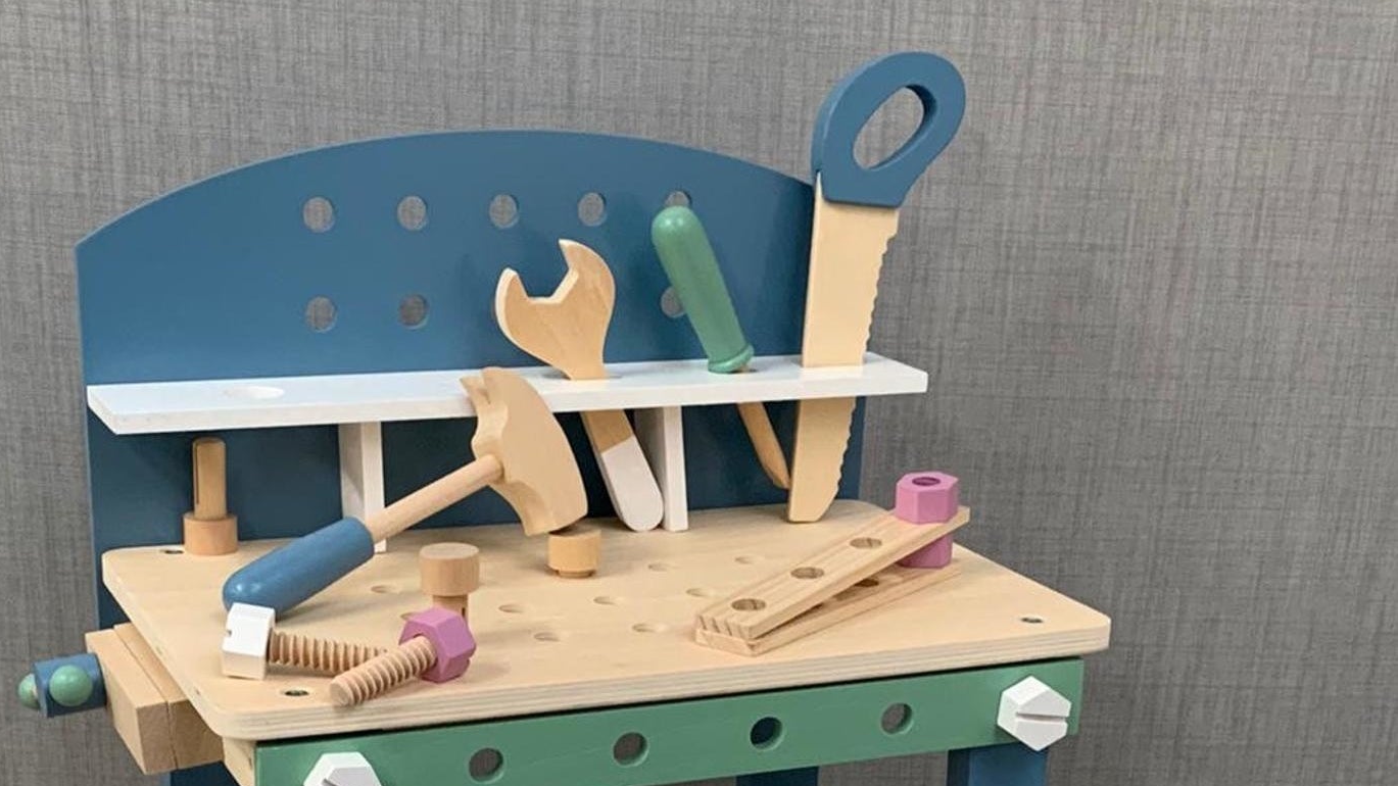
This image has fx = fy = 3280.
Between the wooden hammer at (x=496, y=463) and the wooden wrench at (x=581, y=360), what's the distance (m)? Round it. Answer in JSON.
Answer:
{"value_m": 0.1}
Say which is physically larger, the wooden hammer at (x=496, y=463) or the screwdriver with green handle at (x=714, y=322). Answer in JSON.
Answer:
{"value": "wooden hammer"}
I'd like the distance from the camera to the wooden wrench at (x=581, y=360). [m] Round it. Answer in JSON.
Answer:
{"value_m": 1.5}
